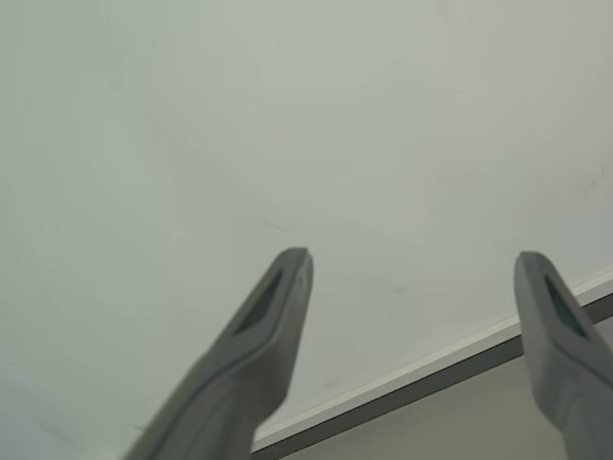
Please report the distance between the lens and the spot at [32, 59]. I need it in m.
0.622 m.
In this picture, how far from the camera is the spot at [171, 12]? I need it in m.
0.559 m from the camera.
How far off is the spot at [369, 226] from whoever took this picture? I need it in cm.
Close to 65.3 cm.
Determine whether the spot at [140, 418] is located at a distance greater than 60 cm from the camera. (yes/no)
yes
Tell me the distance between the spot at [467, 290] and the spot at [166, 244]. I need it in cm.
Roughly 40.5 cm.
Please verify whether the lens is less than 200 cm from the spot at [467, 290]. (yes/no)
yes
